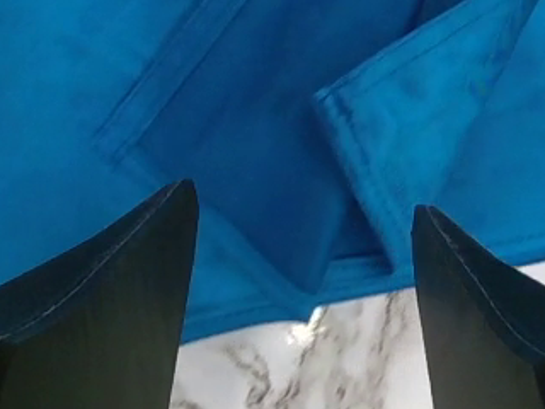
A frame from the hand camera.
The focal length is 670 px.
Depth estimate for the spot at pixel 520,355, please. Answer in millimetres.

69 mm

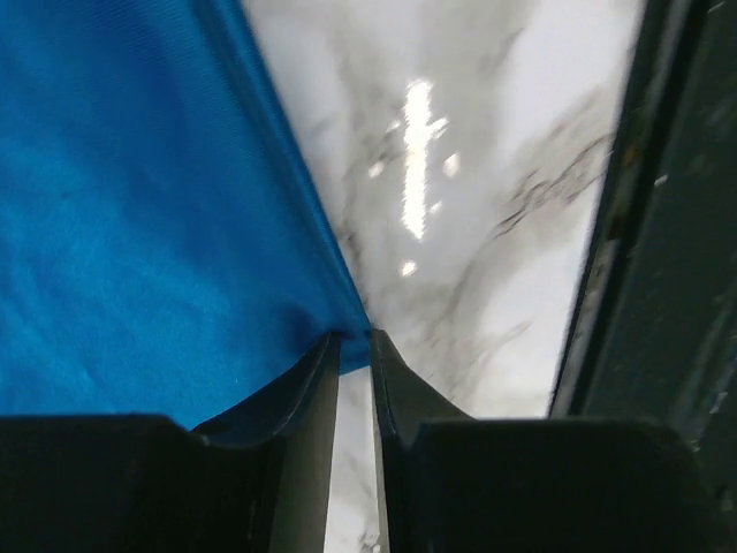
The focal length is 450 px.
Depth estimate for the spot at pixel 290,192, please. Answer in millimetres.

125 mm

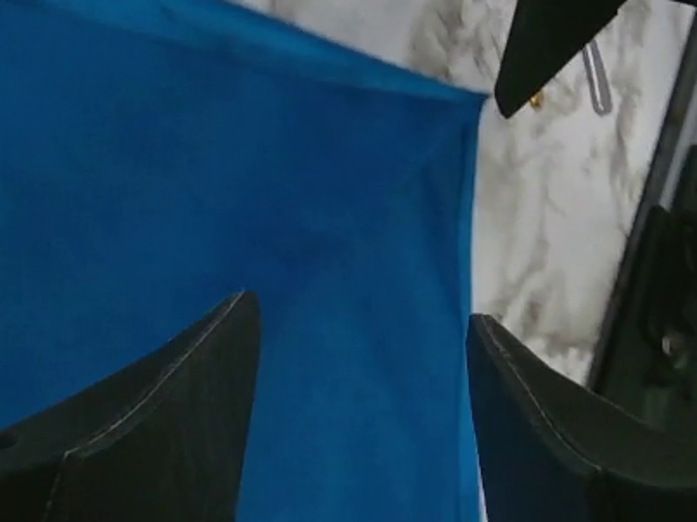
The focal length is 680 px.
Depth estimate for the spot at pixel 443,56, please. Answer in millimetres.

368 mm

